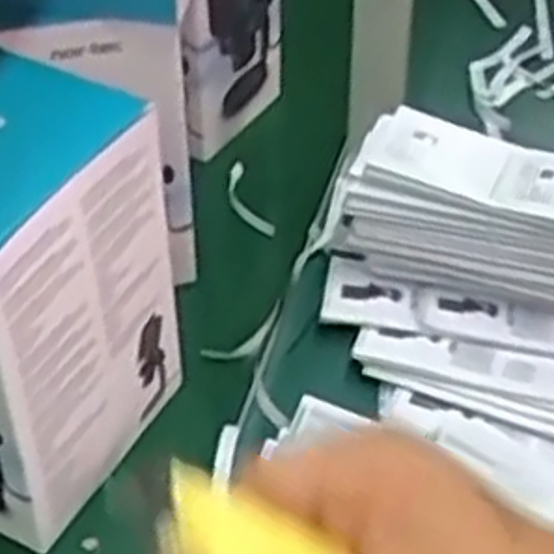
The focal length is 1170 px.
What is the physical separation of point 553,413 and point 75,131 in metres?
0.346

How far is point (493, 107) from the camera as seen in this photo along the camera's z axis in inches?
39.48

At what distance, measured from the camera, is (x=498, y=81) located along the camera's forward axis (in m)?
1.027

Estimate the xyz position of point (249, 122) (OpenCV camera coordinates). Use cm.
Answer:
(-2.4, -13.2, 99.5)

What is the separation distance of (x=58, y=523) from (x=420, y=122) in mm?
365

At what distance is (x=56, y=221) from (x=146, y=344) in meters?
0.157

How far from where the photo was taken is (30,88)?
2.170 feet

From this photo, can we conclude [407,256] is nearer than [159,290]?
No

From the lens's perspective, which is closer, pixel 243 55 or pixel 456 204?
pixel 456 204

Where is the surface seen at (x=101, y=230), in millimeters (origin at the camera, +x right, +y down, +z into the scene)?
(-93, -25, 620)

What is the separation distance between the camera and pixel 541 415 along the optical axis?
74.8 cm

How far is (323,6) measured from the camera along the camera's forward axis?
118.7 centimetres

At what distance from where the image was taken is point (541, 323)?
809 mm

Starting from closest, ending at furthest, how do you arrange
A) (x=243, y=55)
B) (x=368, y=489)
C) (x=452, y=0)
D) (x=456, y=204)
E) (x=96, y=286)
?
(x=368, y=489), (x=96, y=286), (x=456, y=204), (x=243, y=55), (x=452, y=0)

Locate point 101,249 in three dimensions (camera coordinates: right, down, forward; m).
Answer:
(-0.093, -0.015, 0.622)

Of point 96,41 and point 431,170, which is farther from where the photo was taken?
point 431,170

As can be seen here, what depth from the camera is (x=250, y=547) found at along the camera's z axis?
326 mm

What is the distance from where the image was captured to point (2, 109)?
0.678 m

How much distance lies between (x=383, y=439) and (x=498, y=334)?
48.0cm

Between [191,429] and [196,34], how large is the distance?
289 millimetres

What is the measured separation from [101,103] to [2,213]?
0.106 meters

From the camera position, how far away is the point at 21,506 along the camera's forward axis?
2.205 feet

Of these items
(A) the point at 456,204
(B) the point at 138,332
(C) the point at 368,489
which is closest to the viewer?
(C) the point at 368,489
